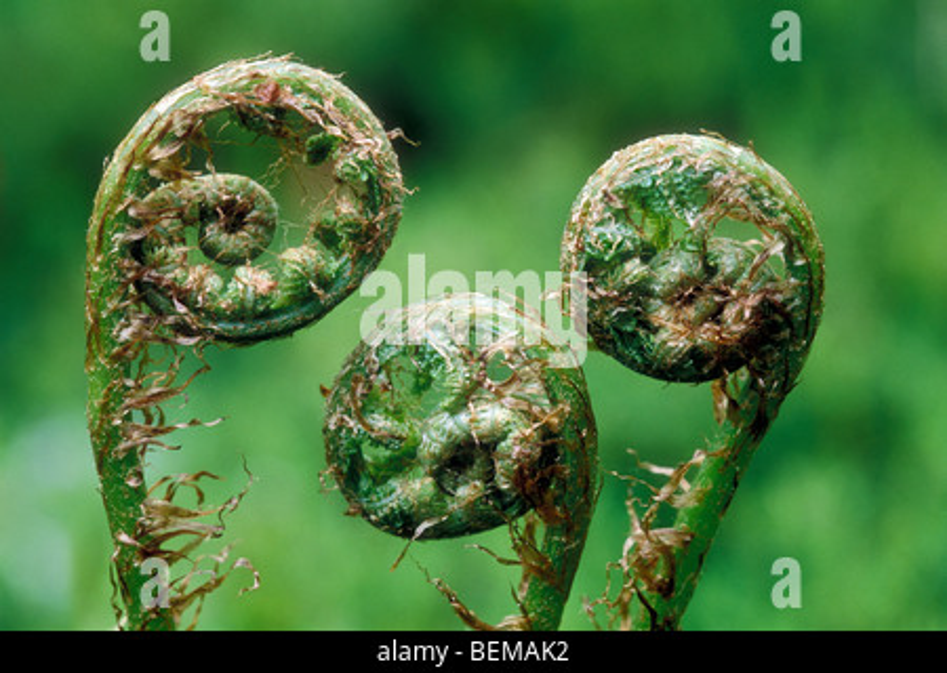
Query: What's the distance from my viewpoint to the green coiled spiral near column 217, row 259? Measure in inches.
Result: 8.6
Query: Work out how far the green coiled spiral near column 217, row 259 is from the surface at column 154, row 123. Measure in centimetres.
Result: 1.8
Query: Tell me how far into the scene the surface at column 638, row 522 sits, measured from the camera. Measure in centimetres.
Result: 22.1
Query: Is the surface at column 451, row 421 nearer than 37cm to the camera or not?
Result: yes
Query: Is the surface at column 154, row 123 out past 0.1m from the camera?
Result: yes
